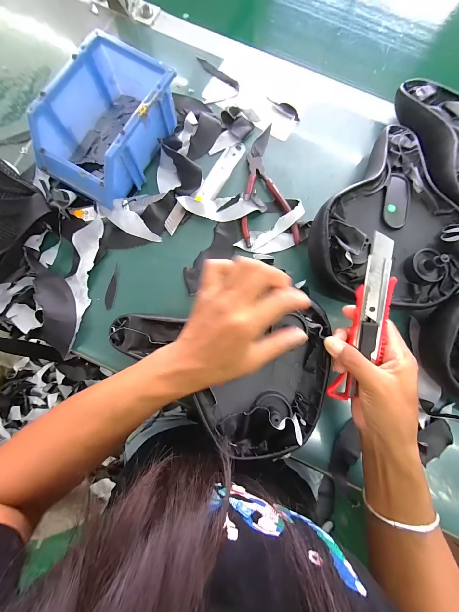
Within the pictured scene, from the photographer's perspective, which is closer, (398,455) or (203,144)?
(398,455)

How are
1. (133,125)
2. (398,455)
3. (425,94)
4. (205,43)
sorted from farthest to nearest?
(205,43)
(425,94)
(133,125)
(398,455)

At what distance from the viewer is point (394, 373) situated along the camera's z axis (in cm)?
22.9

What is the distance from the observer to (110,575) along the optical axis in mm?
121

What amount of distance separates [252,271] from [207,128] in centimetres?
27.5

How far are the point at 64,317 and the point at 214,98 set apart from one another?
389 mm

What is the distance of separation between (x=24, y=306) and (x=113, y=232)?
0.495ft

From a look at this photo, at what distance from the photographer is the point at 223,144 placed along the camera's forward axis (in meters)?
0.371

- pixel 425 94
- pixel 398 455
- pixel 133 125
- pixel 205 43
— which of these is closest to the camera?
pixel 398 455

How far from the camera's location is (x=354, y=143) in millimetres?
377

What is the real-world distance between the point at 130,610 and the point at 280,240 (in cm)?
34.7

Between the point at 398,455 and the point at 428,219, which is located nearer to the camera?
the point at 398,455

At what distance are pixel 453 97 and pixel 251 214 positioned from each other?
31.4 centimetres

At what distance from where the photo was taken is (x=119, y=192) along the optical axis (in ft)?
1.090

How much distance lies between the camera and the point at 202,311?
22.1cm

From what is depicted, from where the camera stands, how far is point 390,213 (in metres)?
0.310

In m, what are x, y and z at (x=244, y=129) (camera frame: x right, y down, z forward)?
(0.023, -0.263, 0.373)

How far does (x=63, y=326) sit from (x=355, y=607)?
14.08 inches

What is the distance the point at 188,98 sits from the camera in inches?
15.08

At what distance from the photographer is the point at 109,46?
31.8 cm

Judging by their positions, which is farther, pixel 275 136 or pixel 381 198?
pixel 275 136

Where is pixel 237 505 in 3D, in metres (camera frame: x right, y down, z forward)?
(0.005, 0.140, 0.175)

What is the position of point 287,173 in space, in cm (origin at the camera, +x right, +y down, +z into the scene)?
(8.6, -19.6, 36.9)
